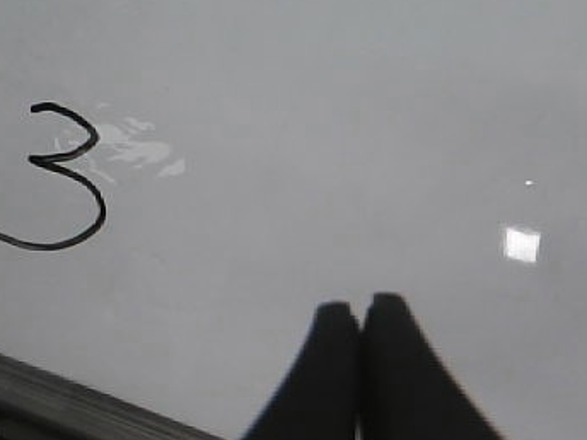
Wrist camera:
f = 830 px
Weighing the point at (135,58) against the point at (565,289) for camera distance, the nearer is the point at (565,289).
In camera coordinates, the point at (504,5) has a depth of 305mm.
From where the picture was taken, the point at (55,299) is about 383mm away.
